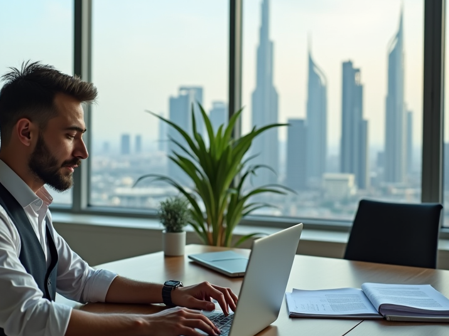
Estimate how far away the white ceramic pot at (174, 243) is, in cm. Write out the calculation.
Endpoints: (174, 232), (174, 256)
Actual span ≈ 10.1 cm
Span in pixels = 256 − 232 = 24 px
Focal length ≈ 640 px
Distance from the camera = focal length × actual span ÷ span in pixels = 640 × 10.1 ÷ 24 = 269.3 cm
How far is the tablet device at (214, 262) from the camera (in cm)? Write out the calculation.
Endpoints: (190, 254), (243, 275)
Actual span ≈ 21.7 cm
Span in pixels = √((243 − 190)² + (275 − 254)²) = 57 px
Distance from the camera = focal length × actual span ÷ span in pixels = 640 × 21.7 ÷ 57 = 243.6 cm
